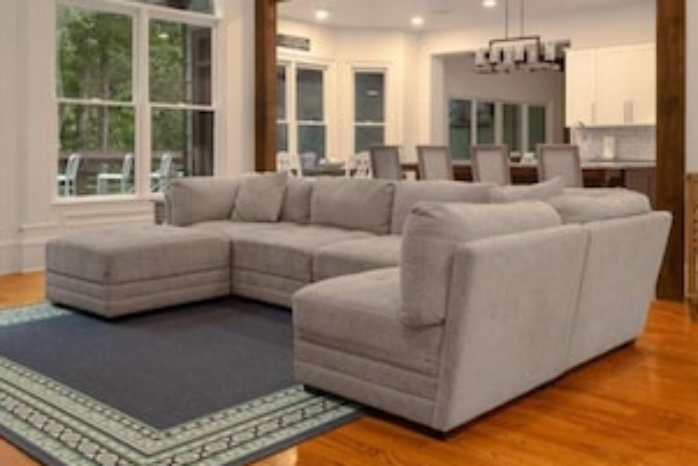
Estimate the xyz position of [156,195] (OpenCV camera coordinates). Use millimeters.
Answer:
(-1842, -375, 7490)

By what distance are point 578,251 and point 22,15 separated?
5.41 meters

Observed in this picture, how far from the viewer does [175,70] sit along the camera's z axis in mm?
7643

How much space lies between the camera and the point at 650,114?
29.9ft

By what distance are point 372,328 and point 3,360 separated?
198 cm

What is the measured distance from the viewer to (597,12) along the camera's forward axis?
9.85 meters

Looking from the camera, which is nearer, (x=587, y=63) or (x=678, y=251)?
(x=678, y=251)

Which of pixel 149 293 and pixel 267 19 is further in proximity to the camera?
pixel 267 19

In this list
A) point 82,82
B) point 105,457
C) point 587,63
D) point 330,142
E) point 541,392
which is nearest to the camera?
point 105,457

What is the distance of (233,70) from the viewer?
7.81 m

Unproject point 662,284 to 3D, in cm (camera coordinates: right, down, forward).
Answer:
(211, 34, 481)

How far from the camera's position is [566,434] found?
263 cm

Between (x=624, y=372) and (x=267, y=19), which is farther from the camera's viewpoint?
(x=267, y=19)

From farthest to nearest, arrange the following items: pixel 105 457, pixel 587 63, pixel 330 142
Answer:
1. pixel 330 142
2. pixel 587 63
3. pixel 105 457

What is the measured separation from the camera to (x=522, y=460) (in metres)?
2.43

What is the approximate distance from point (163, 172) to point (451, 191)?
398 cm

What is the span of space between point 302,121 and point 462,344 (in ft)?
30.7

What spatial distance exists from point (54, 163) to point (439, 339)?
516 centimetres

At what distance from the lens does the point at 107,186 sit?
728cm

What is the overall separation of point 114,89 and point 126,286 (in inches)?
134

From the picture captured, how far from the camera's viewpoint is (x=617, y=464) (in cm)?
237

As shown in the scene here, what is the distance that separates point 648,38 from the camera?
30.7ft

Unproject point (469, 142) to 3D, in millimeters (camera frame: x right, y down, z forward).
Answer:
(2105, -1570, 12601)
